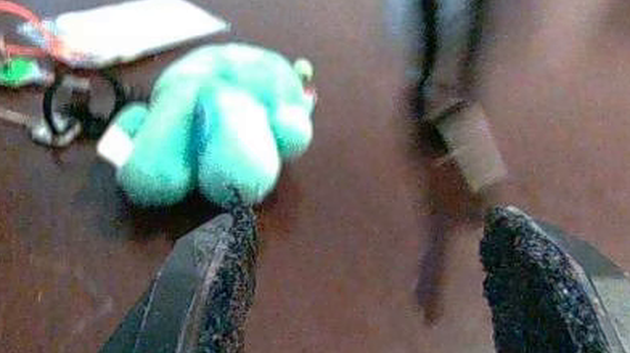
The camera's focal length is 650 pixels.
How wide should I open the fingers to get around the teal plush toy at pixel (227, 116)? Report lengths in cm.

8.7 centimetres

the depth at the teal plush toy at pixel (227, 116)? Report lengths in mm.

255 millimetres

